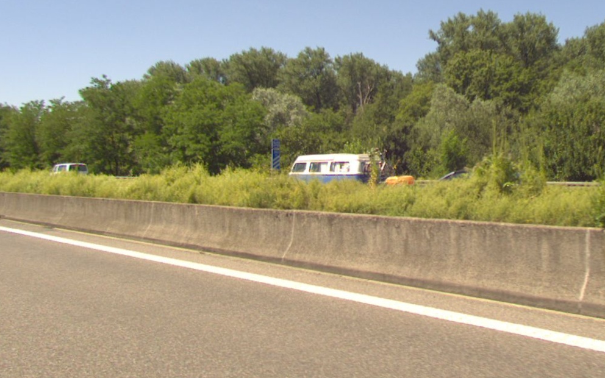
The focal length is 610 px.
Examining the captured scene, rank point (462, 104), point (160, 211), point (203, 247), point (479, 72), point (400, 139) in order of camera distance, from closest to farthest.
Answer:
point (203, 247) → point (160, 211) → point (400, 139) → point (462, 104) → point (479, 72)

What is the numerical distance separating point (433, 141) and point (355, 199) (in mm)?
53187

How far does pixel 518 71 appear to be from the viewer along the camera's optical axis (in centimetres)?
7600

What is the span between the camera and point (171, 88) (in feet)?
236

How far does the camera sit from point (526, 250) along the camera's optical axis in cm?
678

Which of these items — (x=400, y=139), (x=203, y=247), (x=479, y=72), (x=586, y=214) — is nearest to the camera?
(x=586, y=214)

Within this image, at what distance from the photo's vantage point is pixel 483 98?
75.1 meters

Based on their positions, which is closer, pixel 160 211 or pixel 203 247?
pixel 203 247

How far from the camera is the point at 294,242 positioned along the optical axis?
33.1ft

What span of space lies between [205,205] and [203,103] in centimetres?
5104

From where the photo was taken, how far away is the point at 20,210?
66.5ft

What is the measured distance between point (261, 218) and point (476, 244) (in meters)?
4.44

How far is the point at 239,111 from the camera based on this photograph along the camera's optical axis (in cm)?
5727

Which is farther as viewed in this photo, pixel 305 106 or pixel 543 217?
pixel 305 106

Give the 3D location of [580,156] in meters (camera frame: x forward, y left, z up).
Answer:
(27.81, -13.42, 1.51)

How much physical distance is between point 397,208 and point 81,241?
7.80 m

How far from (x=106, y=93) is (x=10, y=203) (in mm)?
56432

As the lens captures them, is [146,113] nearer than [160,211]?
No

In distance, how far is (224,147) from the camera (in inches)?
2249

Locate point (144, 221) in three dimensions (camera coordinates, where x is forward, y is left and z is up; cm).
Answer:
(1404, 339, -66)

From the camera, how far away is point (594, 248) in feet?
20.4

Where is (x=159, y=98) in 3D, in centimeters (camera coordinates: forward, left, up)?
(7197, 1597, 1011)

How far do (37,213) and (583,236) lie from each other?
1646cm
